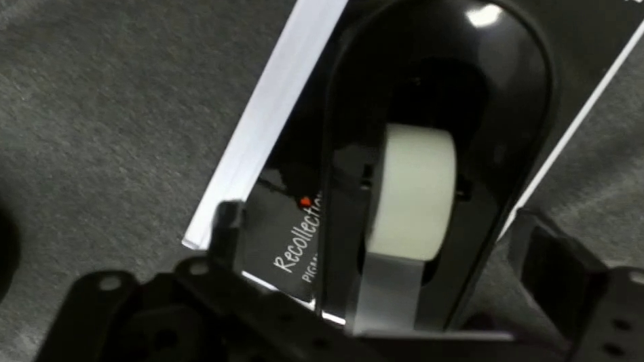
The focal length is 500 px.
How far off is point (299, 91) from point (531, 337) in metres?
0.165

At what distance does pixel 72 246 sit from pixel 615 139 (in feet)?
0.850

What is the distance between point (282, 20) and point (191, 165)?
78 millimetres

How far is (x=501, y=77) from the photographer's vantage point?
0.143 meters

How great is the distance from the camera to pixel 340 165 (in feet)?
0.554

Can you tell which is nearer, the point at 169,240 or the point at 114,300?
the point at 114,300

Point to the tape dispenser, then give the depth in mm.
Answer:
(432,99), 150 mm

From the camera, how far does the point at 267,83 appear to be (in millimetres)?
206

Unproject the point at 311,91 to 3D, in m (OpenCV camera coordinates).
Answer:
(-0.004, -0.036, 0.200)

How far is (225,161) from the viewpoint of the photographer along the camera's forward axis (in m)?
0.219

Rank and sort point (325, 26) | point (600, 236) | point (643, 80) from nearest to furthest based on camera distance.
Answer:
point (325, 26) < point (643, 80) < point (600, 236)

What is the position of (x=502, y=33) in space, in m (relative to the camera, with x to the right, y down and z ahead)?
(0.049, -0.040, 0.138)

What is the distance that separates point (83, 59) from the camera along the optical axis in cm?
21.8

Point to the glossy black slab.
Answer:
[582, 11]

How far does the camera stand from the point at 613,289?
113 millimetres

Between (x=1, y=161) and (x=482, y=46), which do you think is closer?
(x=482, y=46)

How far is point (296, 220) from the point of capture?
8.68 inches

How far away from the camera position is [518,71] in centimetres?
14.2

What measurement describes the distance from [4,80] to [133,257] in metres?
0.103
